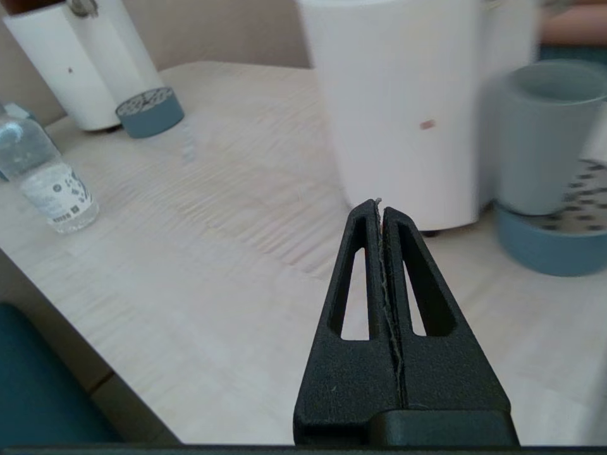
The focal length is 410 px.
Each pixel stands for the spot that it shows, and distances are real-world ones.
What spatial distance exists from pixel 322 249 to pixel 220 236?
14.2 cm

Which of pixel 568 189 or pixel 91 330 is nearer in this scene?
pixel 568 189

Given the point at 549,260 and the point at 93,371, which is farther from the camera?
the point at 93,371

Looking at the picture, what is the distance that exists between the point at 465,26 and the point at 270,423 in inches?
13.29

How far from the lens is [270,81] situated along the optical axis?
3.021ft

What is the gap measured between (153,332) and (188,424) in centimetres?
11.9

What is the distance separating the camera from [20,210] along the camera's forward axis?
72.3 cm

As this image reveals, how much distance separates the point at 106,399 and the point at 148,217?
941mm

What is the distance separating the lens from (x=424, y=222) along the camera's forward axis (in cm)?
42.2

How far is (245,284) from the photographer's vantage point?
448mm

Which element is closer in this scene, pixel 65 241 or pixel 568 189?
pixel 568 189

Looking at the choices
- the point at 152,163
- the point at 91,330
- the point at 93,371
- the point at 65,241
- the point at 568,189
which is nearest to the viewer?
the point at 568,189

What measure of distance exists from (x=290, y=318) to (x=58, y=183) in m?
0.431

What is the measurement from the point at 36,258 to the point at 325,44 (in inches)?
19.38

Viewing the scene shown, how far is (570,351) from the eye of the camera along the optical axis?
0.298 meters

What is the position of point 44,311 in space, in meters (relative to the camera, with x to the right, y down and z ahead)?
(-0.709, 0.231, 1.187)

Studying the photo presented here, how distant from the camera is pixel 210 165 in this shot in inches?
26.94

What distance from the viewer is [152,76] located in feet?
3.095

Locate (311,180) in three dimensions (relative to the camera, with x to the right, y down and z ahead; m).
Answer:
(0.011, -0.066, 0.575)

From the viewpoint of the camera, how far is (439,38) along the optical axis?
0.308 meters

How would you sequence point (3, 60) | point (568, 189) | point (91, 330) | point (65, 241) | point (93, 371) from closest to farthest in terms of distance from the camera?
point (568, 189) → point (91, 330) → point (65, 241) → point (3, 60) → point (93, 371)

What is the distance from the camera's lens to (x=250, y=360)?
37.0 centimetres

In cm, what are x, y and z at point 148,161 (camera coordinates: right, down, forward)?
(-27.3, -11.7, 75.5)
